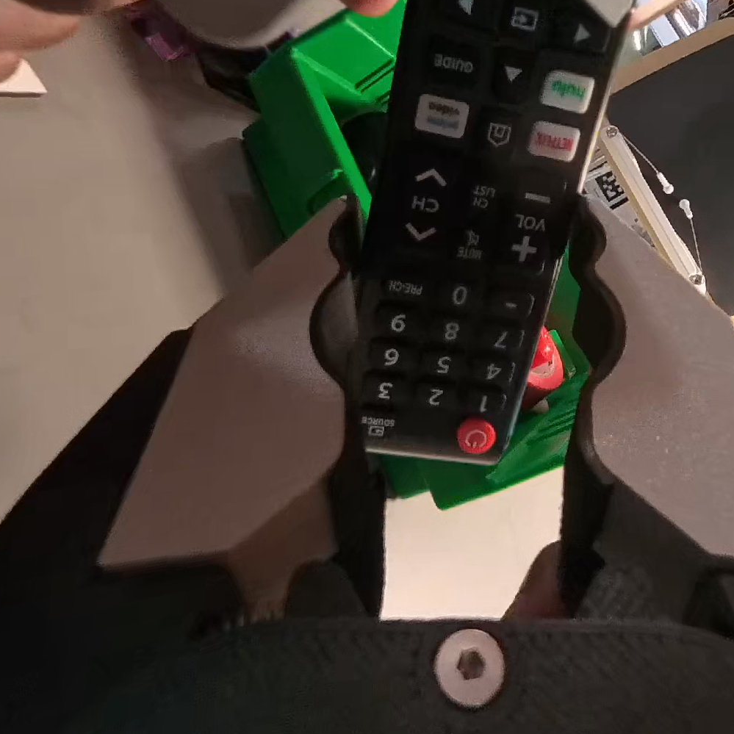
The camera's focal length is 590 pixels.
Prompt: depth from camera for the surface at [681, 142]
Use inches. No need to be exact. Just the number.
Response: 23

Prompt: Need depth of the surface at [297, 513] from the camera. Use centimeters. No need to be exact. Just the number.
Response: 7

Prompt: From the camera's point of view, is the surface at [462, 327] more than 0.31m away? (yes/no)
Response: no

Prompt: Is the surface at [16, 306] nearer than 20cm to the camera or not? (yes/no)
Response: yes

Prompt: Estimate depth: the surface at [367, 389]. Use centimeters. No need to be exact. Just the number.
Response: 14

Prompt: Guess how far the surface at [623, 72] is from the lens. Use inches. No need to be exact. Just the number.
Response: 24

